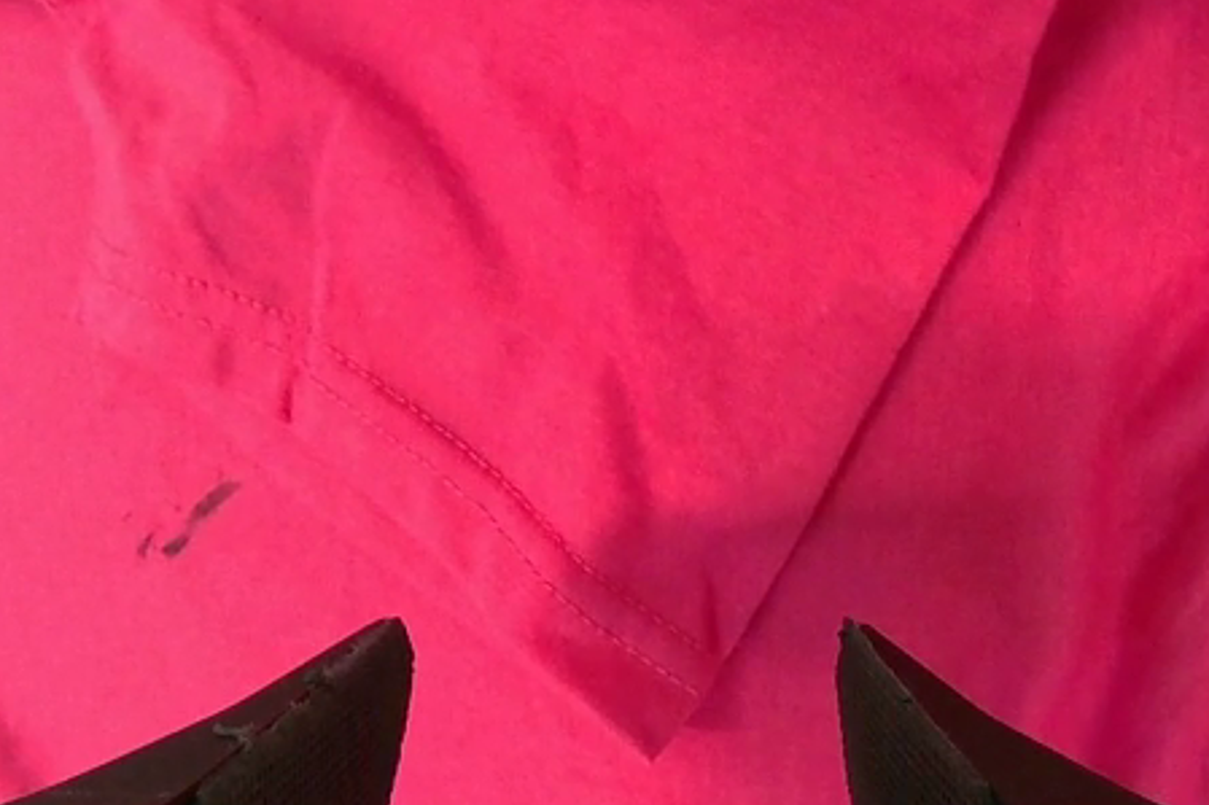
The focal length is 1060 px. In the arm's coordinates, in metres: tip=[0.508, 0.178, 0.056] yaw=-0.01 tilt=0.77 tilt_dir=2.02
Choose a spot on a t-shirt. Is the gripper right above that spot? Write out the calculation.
T-shirt: pixel (634, 281)
Spot straight below the gripper: (711, 584)
Gap right in the picture ≈ -0.014 m
Gap up in the picture ≈ 0.051 m
Picture right, in the arm's axes = (cos(yaw), sin(yaw)) = (cos(-0.01), sin(-0.01)) = (1.000, -0.010)
Picture up, in the arm's axes = (-sin(yaw), cos(yaw)) = (0.010, 1.000)
Move = gap right · picture right + gap up · picture up = -0.014 · (1.000, -0.010) + 0.051 · (0.010, 1.000) = (-0.013, 0.051) m
New position = tip + move = (0.508, 0.178) + (-0.013, 0.051) = (0.495, 0.229) m
Distance to move = √((-0.013)² + 0.051²) = 0.053 m
Lined up (within 0.02 m)? 0.053 ≥ 0.02, so no
